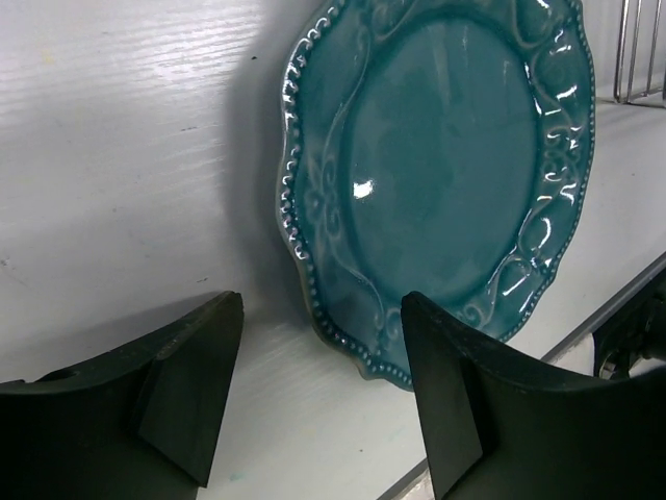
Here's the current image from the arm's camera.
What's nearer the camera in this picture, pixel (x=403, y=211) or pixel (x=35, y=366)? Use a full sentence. In the depth comparison of pixel (x=403, y=211) and pixel (x=35, y=366), the closer one is pixel (x=35, y=366).
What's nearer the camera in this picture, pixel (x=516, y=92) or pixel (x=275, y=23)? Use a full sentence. In the depth comparison of pixel (x=516, y=92) and pixel (x=275, y=23), the closer one is pixel (x=275, y=23).
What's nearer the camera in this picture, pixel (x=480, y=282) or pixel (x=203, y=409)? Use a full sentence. In the depth comparison of pixel (x=480, y=282) and pixel (x=203, y=409), the closer one is pixel (x=203, y=409).
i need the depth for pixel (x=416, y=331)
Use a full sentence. Pixel (x=416, y=331) lies at roughly 12.8 centimeters from the camera.
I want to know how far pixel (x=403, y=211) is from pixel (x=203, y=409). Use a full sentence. The estimated distance from pixel (x=203, y=409) to pixel (x=403, y=211) is 11.3 centimeters.
